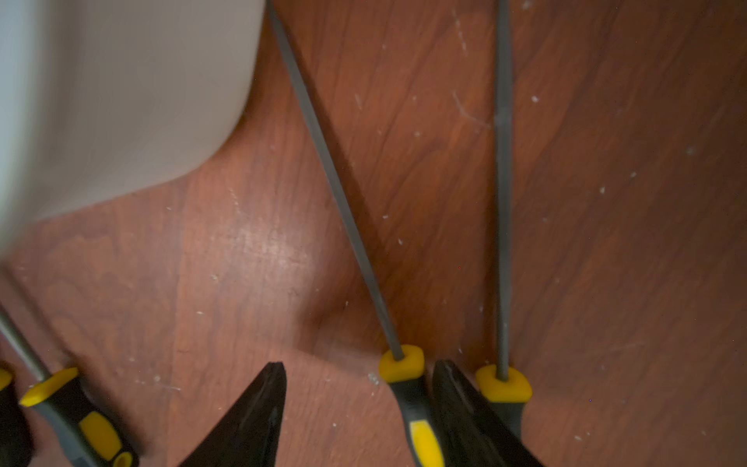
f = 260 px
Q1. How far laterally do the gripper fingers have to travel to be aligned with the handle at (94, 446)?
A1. Left by 12.3 centimetres

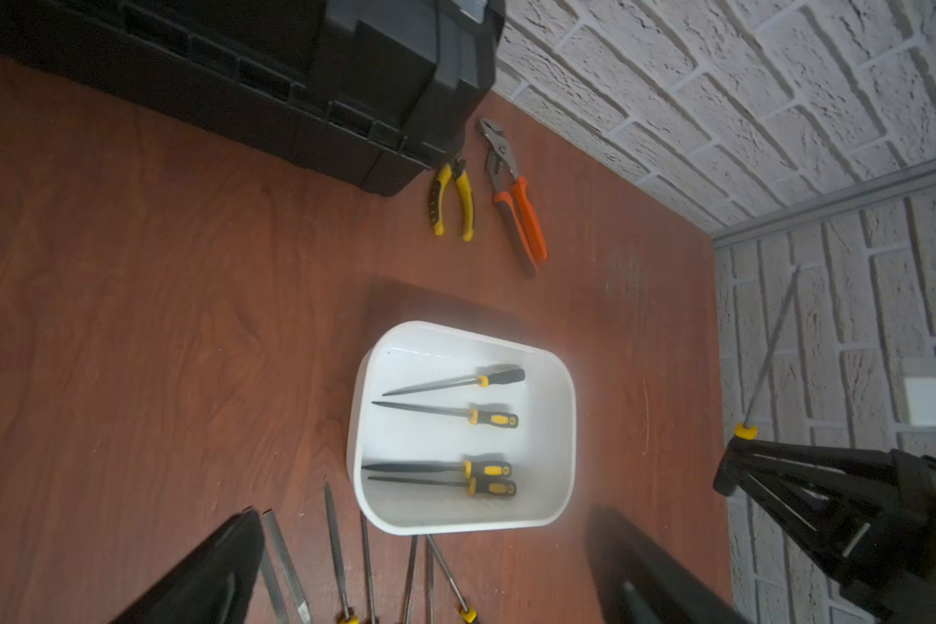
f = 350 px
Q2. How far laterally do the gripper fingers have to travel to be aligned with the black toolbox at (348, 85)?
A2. Left by 5.4 centimetres

